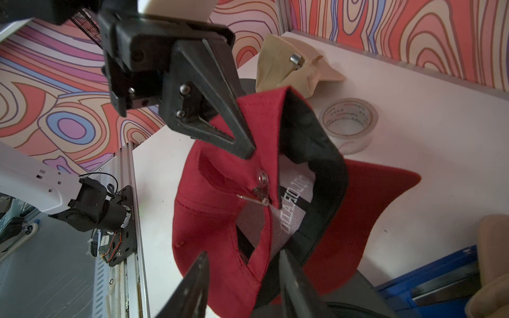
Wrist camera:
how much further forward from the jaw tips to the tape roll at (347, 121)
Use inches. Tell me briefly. Roughly 12.6 in.
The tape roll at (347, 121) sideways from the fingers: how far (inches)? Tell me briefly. 8.6 in to the right, more or less.
